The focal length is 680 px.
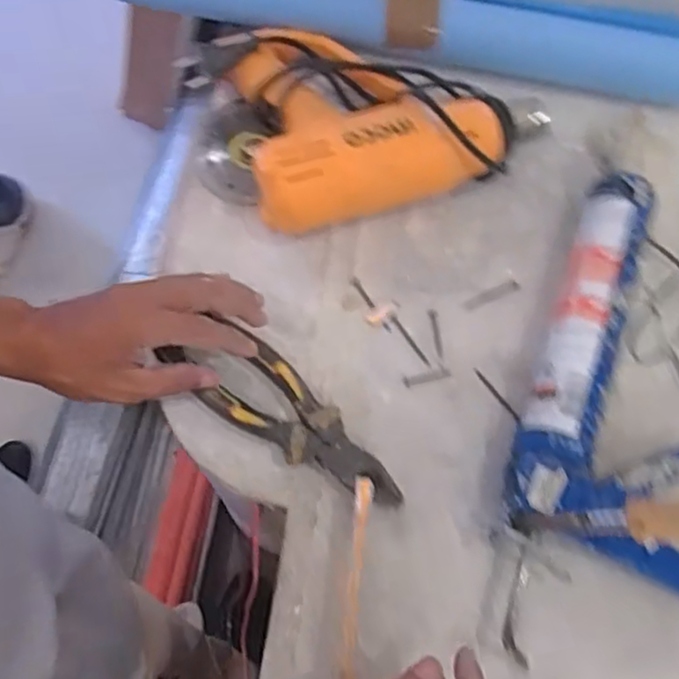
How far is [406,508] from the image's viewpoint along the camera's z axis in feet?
1.549

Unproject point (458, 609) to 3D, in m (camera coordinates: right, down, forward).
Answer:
(0.077, 0.175, 0.451)

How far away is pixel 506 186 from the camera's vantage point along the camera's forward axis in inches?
21.69

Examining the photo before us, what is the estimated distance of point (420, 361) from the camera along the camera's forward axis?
1.656ft

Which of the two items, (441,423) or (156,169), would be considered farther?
(156,169)

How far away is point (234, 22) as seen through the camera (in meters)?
0.575

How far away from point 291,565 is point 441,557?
101 mm

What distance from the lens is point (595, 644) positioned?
1.480ft

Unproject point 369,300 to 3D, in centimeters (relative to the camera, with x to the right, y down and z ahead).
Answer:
(2.3, -3.0, 51.7)

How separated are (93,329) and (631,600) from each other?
38.9cm

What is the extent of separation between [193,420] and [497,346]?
0.231 meters

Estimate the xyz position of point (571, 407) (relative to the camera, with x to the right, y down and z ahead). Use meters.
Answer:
(0.152, 0.044, 0.451)

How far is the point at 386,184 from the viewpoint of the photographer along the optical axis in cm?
49.8

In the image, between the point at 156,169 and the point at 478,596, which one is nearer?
the point at 478,596

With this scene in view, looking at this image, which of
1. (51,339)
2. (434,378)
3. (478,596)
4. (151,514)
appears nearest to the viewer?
(51,339)

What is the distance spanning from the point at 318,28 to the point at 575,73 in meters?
0.227

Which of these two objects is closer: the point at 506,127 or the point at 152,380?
the point at 152,380

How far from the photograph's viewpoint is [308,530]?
46.2cm

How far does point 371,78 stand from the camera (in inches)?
21.02

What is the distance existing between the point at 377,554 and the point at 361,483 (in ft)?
0.173

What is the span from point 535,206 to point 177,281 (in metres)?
0.300

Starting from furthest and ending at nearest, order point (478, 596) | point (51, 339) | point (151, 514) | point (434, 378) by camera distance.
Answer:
point (151, 514) > point (434, 378) > point (478, 596) > point (51, 339)

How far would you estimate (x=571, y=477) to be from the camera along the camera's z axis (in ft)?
1.485
